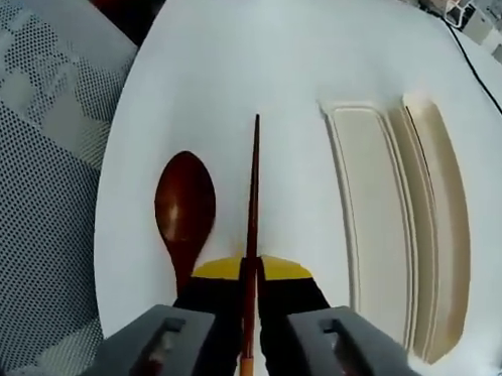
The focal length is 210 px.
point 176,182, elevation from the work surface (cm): 1.6
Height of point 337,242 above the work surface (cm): 0.0
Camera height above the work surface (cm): 13.6
